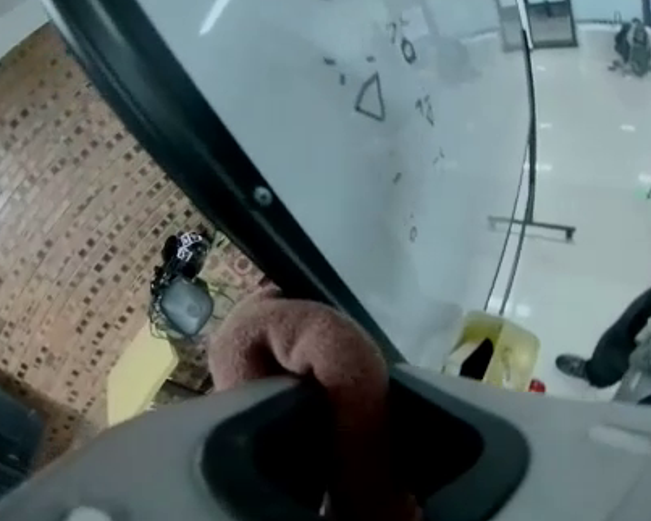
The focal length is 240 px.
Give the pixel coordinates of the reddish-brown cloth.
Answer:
(306,350)

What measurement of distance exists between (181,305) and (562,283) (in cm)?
192.5

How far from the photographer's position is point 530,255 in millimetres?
1139

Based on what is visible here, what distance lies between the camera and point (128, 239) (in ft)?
3.84

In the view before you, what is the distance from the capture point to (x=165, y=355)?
1007 mm

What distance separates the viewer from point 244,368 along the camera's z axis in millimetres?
97

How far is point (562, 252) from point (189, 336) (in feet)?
6.80

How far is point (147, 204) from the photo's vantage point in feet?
3.93

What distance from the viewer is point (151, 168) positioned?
3.807ft

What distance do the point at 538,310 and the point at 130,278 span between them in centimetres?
219.9

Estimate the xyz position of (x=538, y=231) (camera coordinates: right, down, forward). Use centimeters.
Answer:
(131.9, -17.1, 119.1)

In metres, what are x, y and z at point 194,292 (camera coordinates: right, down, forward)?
(-0.617, 0.155, 1.088)

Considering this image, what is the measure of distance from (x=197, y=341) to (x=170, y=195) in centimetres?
82.5

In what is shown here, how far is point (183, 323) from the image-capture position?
1067 mm

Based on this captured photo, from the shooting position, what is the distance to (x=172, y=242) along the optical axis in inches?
48.53
